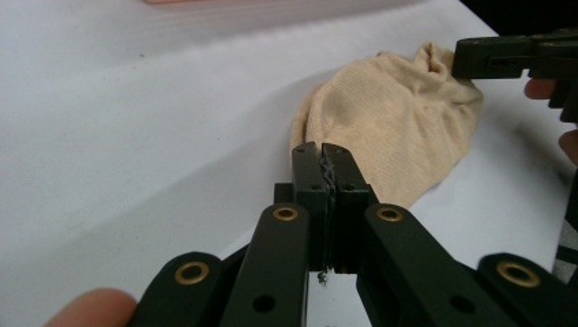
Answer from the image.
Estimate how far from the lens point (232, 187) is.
12.7 cm

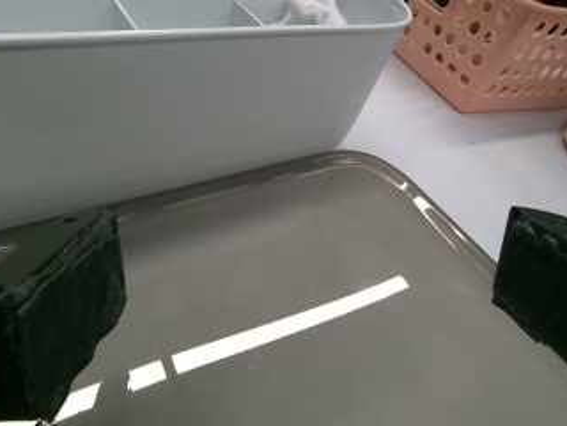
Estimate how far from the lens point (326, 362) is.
13.9 cm

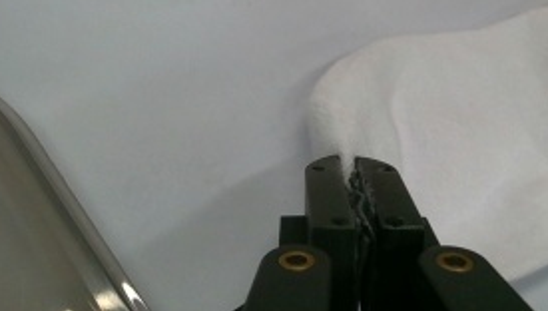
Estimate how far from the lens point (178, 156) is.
11.8 cm

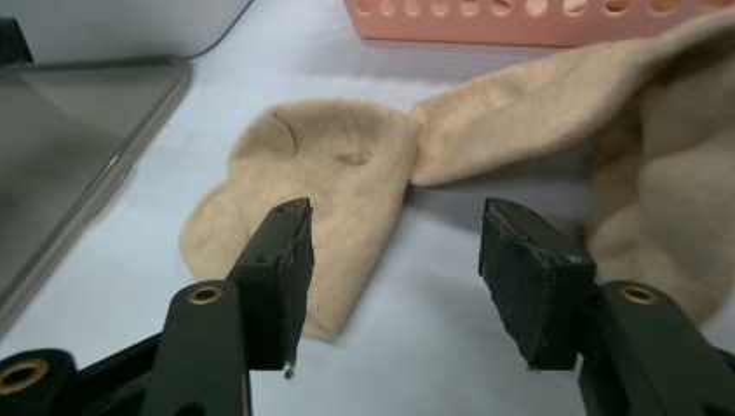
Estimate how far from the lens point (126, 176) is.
22.4 cm

